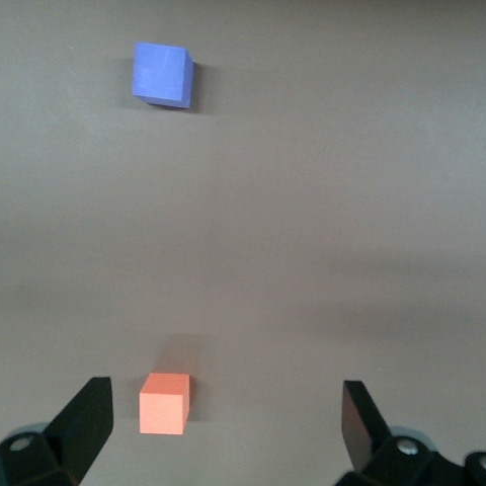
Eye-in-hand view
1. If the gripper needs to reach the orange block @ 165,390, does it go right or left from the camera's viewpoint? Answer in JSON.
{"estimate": "left"}
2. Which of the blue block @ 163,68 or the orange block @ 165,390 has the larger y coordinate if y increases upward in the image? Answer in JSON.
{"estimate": "the blue block"}
